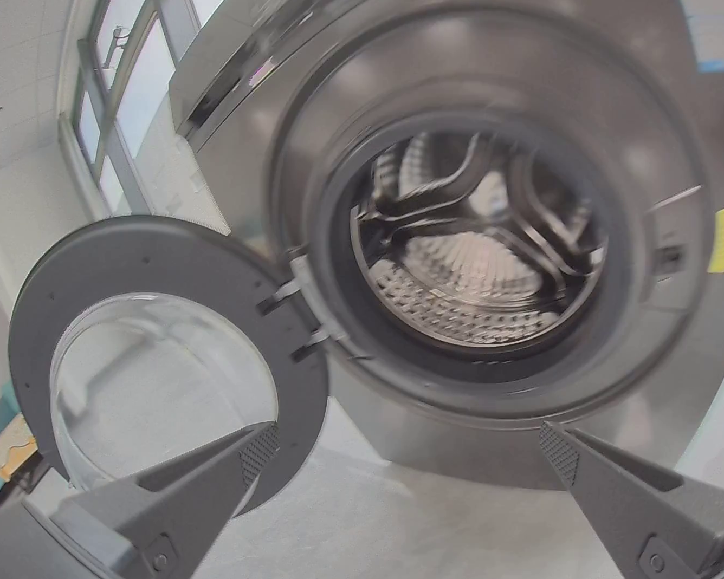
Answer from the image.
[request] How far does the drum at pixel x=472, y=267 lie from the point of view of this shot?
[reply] 530 mm
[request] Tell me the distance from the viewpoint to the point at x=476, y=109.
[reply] 166 mm
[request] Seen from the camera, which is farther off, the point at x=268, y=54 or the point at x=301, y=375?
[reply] The point at x=301, y=375
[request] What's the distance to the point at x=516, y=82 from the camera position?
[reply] 142 mm
